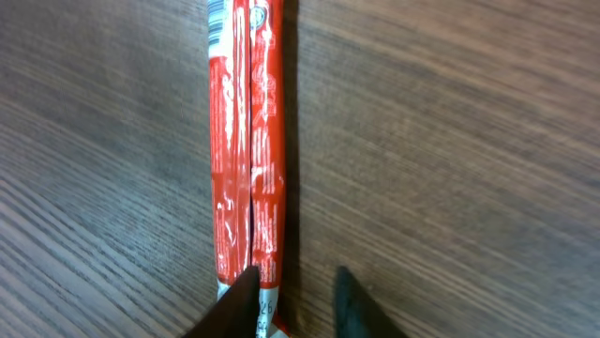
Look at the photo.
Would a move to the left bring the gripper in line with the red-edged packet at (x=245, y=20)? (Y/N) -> Y
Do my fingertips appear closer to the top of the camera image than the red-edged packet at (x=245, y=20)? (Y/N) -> N.
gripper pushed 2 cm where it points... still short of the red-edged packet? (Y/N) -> Y
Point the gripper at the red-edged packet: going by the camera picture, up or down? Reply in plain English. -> To line up on the red-edged packet, the camera view shows the gripper should go up.
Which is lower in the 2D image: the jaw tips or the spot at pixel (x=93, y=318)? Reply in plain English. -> In the 2D image, the spot at pixel (x=93, y=318) appears lower than the jaw tips.
